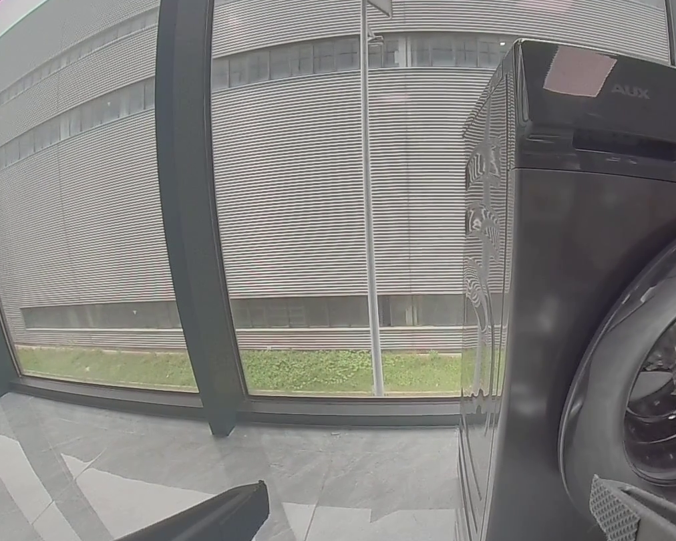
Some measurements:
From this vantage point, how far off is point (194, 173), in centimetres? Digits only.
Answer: 97.9
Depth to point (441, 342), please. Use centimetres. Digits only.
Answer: 102.2
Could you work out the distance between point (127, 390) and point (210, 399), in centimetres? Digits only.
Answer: 57.5
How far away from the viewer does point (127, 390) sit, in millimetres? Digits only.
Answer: 1341
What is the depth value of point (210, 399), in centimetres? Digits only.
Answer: 104.6
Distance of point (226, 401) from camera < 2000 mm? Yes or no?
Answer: Yes.
